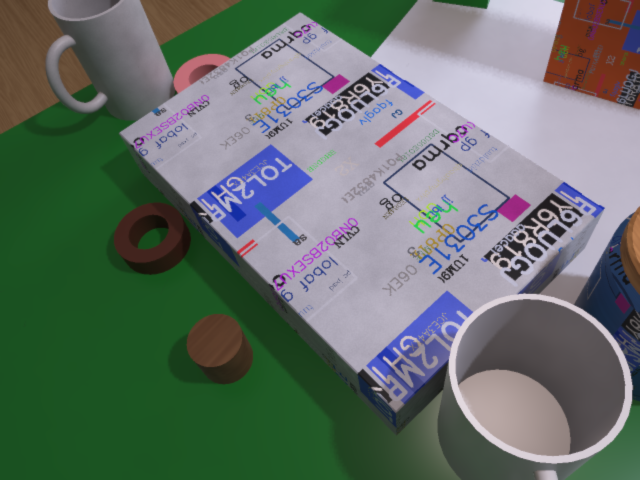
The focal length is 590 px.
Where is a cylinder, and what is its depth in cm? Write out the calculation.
Location: (220, 348)
Edge pixels: (202, 318), (237, 380)
Span in the image = √((237 − 202)² + (380 − 318)²) = 71 px
Physical span ≈ 4.8 cm
Depth = focal length × physical span / span in the image = 590 × 4.8 / 71 = 39.9 cm
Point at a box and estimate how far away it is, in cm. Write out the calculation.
Location: (358, 206)
Edge pixels: (254, 288), (440, 102)
Span in the image = √((440 − 254)² + (288 − 102)²) = 263 px
Physical span ≈ 19.8 cm
Depth = focal length × physical span / span in the image = 590 × 19.8 / 263 = 44.4 cm
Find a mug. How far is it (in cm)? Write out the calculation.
Location: (110, 57)
Edge pixels: (45, 60), (164, 60)
Span in the image = 164 − 45 = 119 px
Physical span ≈ 10.2 cm
Depth = focal length × physical span / span in the image = 590 × 10.2 / 119 = 50.6 cm
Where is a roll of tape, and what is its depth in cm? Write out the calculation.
Location: (143, 225)
Edge pixels: (120, 255), (184, 222)
Span in the image = √((184 − 120)² + (255 − 222)²) = 72 px
Physical span ≈ 5.4 cm
Depth = focal length × physical span / span in the image = 590 × 5.4 / 72 = 44.2 cm
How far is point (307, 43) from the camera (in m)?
0.503
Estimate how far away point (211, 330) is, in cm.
39.1
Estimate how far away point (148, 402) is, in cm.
40.6
